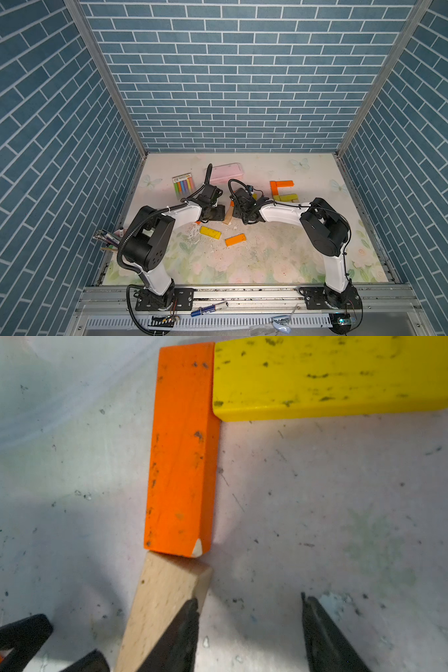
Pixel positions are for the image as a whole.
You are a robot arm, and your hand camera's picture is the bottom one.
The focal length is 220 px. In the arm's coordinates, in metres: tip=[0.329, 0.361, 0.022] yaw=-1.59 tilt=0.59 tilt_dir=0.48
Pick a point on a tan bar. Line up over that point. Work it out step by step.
Tan bar: at (161, 605)
Spot straight below the gripper: (251, 600)
Offset right in the image: about -0.037 m
Offset up in the image: about -0.001 m
Image right, in the arm's axes = (cos(yaw), sin(yaw)) = (cos(-1.59), sin(-1.59)) = (-0.019, -1.000)
Image up, in the arm's axes = (-sin(yaw), cos(yaw)) = (1.000, -0.019)
Move = offset right * image right + offset up * image up = -0.037 * (-0.019, -1.000) + (-0.001) * (1.000, -0.019) = (0.000, 0.037) m
New position = tip + move = (0.329, 0.361) + (0.000, 0.037) = (0.329, 0.398) m
Length of the move = sqrt(0.000^2 + 0.037^2) = 0.037 m
Lined up to begin with (within 0.02 m)? 0.037 >= 0.02, so no
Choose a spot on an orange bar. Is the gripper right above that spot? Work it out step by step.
Orange bar: at (182, 447)
Spot straight below the gripper: (251, 600)
Offset right in the image: about -0.027 m
Offset up in the image: about 0.064 m
Image right, in the arm's axes = (cos(yaw), sin(yaw)) = (cos(-1.59), sin(-1.59)) = (-0.019, -1.000)
Image up, in the arm's axes = (-sin(yaw), cos(yaw)) = (1.000, -0.019)
Move = offset right * image right + offset up * image up = -0.027 * (-0.019, -1.000) + 0.064 * (1.000, -0.019) = (0.065, 0.026) m
New position = tip + move = (0.329, 0.361) + (0.065, 0.026) = (0.394, 0.387) m
Length of the move = sqrt(0.065^2 + 0.026^2) = 0.070 m
Lined up (within 0.02 m)? 0.070 >= 0.02, so no
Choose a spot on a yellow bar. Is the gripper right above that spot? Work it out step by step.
Yellow bar: at (339, 365)
Spot straight below the gripper: (251, 600)
Offset right in the image: about 0.037 m
Offset up in the image: about 0.090 m
Image right, in the arm's axes = (cos(yaw), sin(yaw)) = (cos(-1.59), sin(-1.59)) = (-0.019, -1.000)
Image up, in the arm's axes = (-sin(yaw), cos(yaw)) = (1.000, -0.019)
Move = offset right * image right + offset up * image up = 0.037 * (-0.019, -1.000) + 0.090 * (1.000, -0.019) = (0.089, -0.039) m
New position = tip + move = (0.329, 0.361) + (0.089, -0.039) = (0.418, 0.322) m
Length of the move = sqrt(0.089^2 + (-0.039)^2) = 0.097 m
Lined up (within 0.02 m)? 0.097 >= 0.02, so no
